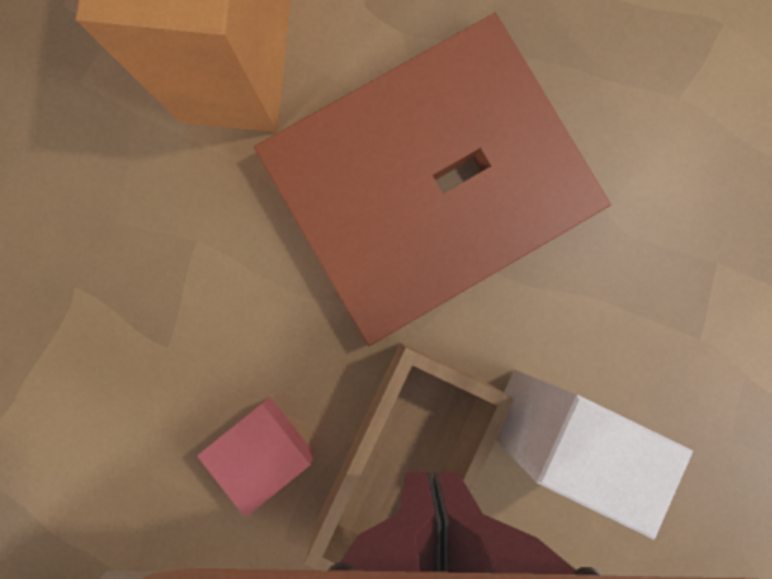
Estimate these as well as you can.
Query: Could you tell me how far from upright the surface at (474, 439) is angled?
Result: 1°
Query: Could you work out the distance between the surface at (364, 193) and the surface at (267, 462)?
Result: 96 mm
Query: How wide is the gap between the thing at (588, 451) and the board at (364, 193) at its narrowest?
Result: 34 mm
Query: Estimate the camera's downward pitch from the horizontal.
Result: 87°
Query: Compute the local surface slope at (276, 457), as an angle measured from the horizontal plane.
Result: 0°
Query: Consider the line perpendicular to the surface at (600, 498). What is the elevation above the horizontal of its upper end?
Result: 90°
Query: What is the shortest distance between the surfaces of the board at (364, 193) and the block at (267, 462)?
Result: 39 mm
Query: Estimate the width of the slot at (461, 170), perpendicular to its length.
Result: 8 mm
